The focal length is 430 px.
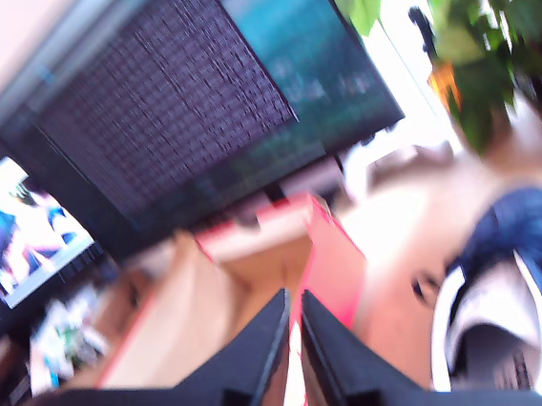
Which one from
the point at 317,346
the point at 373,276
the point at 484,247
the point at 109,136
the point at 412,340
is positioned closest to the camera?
the point at 317,346

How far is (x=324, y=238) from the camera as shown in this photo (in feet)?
1.47

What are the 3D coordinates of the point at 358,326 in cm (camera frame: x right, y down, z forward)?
(8.9, 12.7, 44.0)

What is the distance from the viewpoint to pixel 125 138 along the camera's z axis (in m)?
0.61

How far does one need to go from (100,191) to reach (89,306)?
12.05 inches

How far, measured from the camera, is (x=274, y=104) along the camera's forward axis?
0.50m

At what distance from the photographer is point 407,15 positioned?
1.621ft

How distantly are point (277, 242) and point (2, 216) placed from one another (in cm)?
52.7

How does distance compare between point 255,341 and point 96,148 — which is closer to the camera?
point 255,341

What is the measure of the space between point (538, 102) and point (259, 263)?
15.14 inches

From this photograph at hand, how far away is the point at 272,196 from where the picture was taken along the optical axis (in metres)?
0.58

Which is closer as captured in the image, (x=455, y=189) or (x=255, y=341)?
(x=255, y=341)

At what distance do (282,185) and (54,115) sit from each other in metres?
0.34

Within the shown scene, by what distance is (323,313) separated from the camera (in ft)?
0.36

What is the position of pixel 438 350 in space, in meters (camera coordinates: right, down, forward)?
(0.107, 0.095, 0.274)

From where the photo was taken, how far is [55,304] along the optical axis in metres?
0.87

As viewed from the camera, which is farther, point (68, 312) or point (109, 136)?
point (68, 312)

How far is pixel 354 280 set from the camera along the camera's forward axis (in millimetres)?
466

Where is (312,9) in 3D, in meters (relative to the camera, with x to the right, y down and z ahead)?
(0.041, -0.189, 0.425)

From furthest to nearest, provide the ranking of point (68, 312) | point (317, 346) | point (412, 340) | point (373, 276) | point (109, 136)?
point (68, 312) > point (109, 136) > point (373, 276) > point (412, 340) > point (317, 346)

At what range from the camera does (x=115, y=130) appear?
1.982 ft

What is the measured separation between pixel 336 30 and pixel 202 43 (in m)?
0.15

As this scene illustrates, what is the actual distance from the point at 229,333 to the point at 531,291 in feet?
1.36
